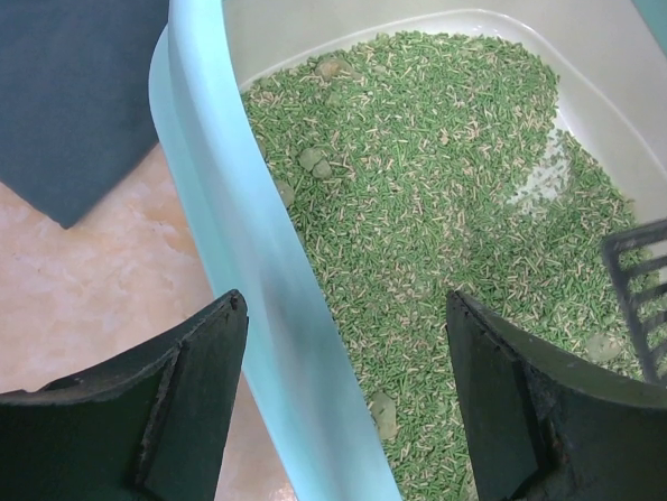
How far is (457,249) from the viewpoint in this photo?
0.321 m

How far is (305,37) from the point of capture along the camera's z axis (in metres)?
0.312

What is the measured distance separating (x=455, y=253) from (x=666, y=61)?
0.615ft

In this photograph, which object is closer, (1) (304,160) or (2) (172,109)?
(2) (172,109)

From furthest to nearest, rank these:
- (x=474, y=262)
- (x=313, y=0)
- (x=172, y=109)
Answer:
(x=474, y=262) → (x=313, y=0) → (x=172, y=109)

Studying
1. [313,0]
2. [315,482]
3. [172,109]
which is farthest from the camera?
[313,0]

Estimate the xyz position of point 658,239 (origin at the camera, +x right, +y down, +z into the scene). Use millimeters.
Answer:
(133, -5, 174)

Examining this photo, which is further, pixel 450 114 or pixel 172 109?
pixel 450 114

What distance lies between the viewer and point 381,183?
30.5 centimetres

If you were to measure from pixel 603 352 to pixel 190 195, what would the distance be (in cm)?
30.4

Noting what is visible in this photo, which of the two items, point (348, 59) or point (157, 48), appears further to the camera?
point (348, 59)

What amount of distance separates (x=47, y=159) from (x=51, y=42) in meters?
0.082

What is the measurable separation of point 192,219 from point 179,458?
150 mm

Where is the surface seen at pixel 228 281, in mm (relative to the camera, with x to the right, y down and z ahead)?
(-52, 15, 217)

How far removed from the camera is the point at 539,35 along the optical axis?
13.85 inches

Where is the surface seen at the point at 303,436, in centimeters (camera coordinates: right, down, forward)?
(-1.4, 8.5, 20.1)

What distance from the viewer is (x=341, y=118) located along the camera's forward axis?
1.041 feet

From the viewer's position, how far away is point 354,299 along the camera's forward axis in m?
0.288

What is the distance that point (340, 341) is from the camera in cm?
15.8

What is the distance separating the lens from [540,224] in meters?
0.336

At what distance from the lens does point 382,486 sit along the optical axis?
16.3cm

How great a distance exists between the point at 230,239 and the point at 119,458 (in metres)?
0.136

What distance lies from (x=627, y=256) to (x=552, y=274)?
0.479 ft
